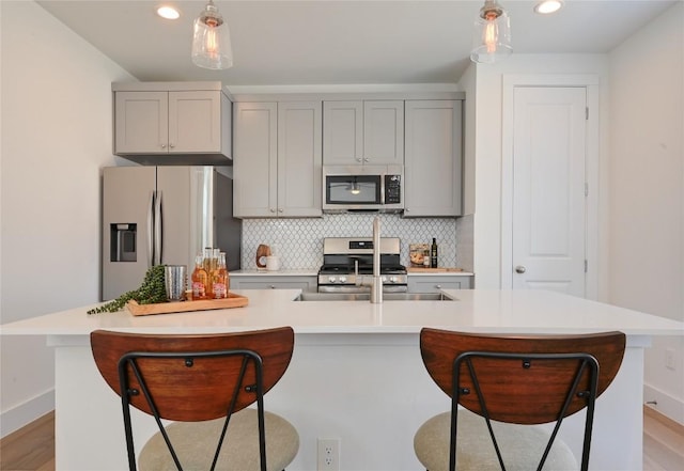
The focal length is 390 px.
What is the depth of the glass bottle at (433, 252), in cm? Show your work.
Endpoints: (434, 237), (434, 268)
True size ~ 29.5 cm
Apparent size = 268 - 237 = 31 px
Distance from the camera = focal length * true size / apparent size = 390 * 29.5 / 31 = 371.1 cm
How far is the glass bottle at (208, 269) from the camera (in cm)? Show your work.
Endpoints: (207, 247), (207, 297)
True size ~ 20.9 cm
Apparent size = 297 - 247 = 50 px
Distance from the camera = focal length * true size / apparent size = 390 * 20.9 / 50 = 163.0 cm
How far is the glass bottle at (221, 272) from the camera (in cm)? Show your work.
Endpoints: (220, 252), (219, 298)
True size ~ 19.4 cm
Apparent size = sqrt((220 - 219)**2 + (298 - 252)**2) = 46 px
Distance from the camera = focal length * true size / apparent size = 390 * 19.4 / 46 = 164.5 cm
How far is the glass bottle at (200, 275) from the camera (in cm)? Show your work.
Endpoints: (199, 255), (199, 299)
True size ~ 18.0 cm
Apparent size = 299 - 255 = 44 px
Distance from the camera = focal length * true size / apparent size = 390 * 18.0 / 44 = 159.5 cm
